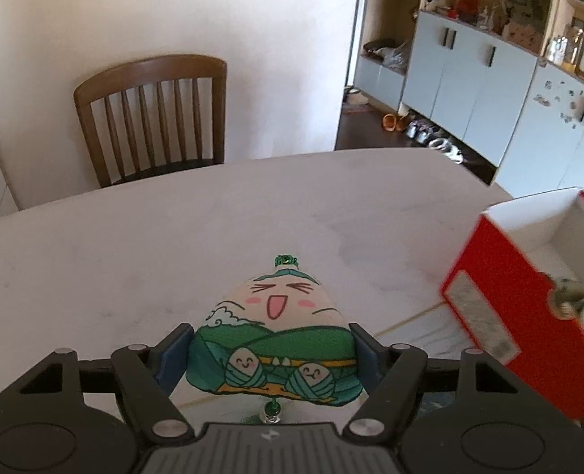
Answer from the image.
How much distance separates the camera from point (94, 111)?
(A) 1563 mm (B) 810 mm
B
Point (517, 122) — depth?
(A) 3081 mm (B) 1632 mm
B
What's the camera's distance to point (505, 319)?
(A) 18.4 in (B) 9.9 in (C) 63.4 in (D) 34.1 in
B
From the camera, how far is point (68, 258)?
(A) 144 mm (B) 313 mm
B
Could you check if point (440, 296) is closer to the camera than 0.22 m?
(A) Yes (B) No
B
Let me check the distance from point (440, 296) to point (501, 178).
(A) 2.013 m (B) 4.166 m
A
